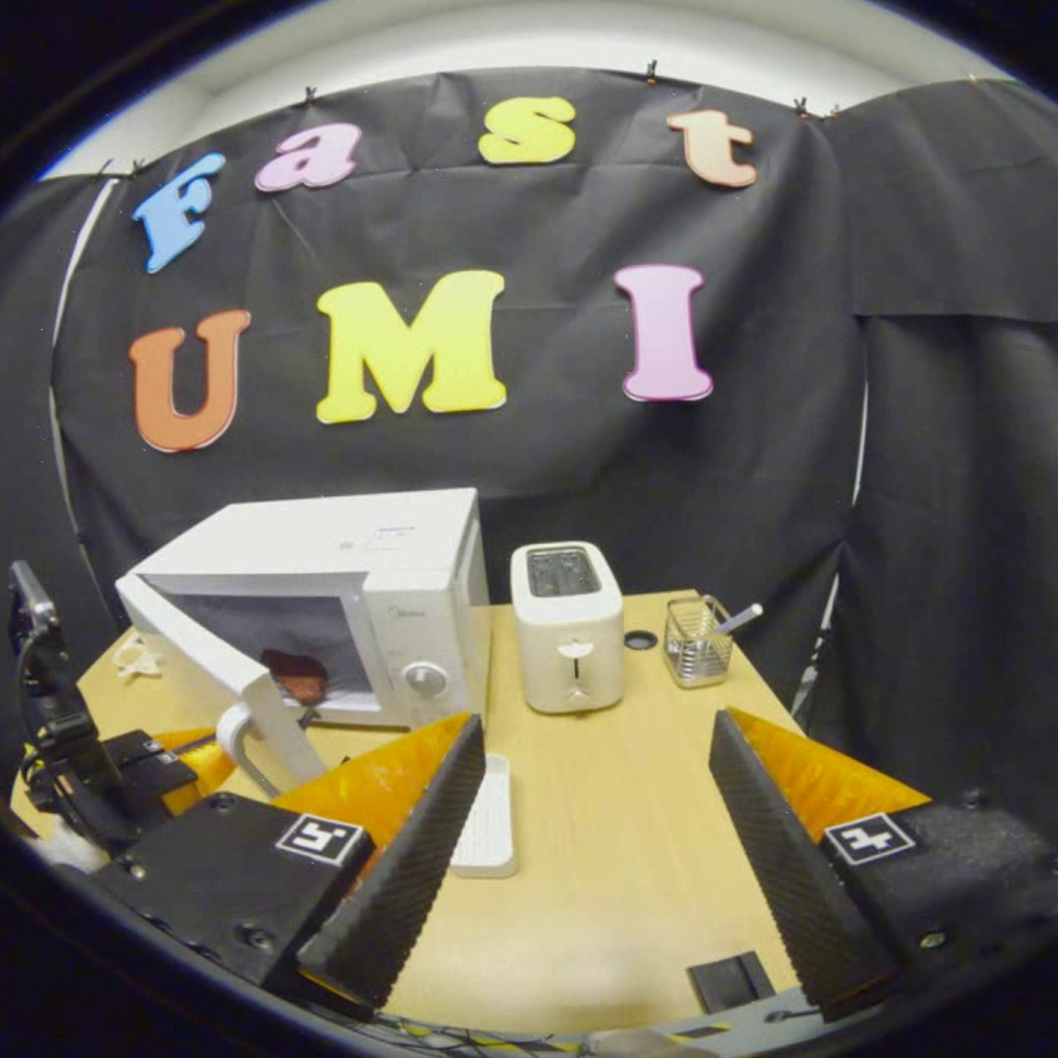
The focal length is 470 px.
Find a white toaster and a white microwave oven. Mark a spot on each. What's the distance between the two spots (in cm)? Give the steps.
White toaster: at (566, 596), depth ≈ 53.5 cm
White microwave oven: at (335, 581), depth ≈ 40.4 cm
Gap in the image plane ≈ 22.0 cm
Depth gap = 53.5 - 40.4 = 13.1 cm
Straight-line distance = √(gap in the image plane² + depth gap²) = √(22.0² + 13.1²) = 25.6 cm
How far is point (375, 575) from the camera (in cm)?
39.8
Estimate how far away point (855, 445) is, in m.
0.875
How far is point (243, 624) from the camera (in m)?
0.584
